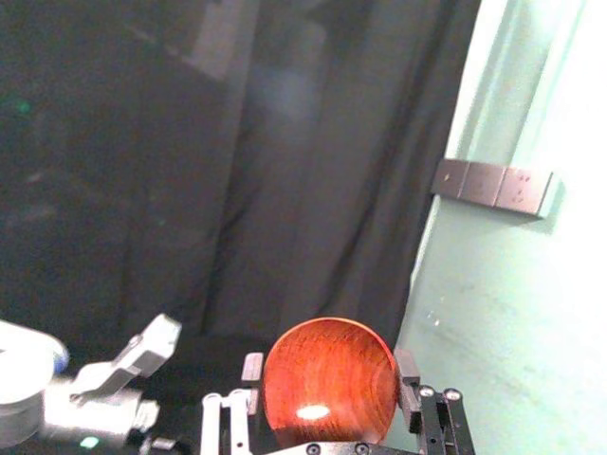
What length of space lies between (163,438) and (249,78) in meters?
0.635

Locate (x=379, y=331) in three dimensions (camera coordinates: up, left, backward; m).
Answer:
(-0.261, -0.195, -0.945)

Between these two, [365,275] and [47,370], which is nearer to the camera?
[47,370]

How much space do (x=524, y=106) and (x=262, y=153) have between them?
22.08 inches

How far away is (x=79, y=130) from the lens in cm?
67.6

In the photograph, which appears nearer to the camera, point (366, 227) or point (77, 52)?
point (77, 52)

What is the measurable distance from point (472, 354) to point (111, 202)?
80.9cm

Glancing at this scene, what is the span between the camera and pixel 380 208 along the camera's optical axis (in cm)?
91.4

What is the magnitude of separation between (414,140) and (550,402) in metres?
0.595

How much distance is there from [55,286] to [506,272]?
91.1 cm

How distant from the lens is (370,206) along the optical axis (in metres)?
0.910

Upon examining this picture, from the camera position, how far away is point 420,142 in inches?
35.03

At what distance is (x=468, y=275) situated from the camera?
83.7 cm

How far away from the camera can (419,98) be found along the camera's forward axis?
867 mm

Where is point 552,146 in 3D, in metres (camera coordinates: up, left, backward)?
(0.160, -0.488, -0.723)

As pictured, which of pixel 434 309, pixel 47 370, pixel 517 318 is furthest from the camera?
pixel 434 309

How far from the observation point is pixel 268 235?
869 millimetres

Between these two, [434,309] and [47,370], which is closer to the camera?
[47,370]

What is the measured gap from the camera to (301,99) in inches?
31.51

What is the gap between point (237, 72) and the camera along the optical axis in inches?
28.97

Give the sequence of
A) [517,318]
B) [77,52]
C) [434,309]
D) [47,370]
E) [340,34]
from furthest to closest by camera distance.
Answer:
[434,309], [340,34], [517,318], [77,52], [47,370]

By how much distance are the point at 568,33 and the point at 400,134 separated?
36.4 cm

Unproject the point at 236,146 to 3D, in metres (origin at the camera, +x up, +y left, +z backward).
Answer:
(0.172, 0.139, -0.784)
